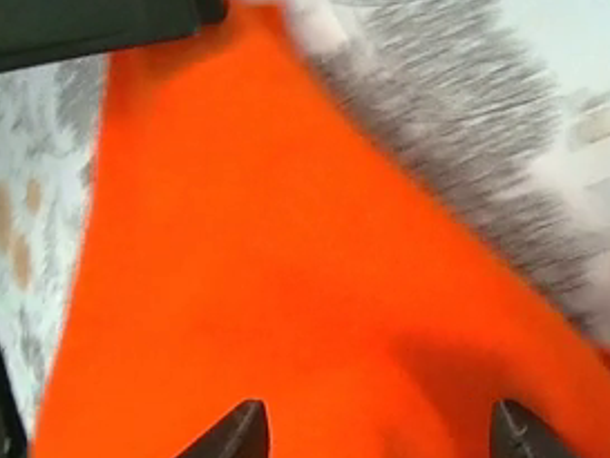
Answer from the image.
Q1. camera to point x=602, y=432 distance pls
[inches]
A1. 5.7 inches

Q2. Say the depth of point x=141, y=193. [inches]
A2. 10.7 inches

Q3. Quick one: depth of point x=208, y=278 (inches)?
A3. 9.9 inches

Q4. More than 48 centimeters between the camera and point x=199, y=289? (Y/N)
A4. N

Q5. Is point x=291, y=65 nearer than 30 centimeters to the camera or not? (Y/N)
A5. Y

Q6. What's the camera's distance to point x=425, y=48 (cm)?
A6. 20.5 centimeters

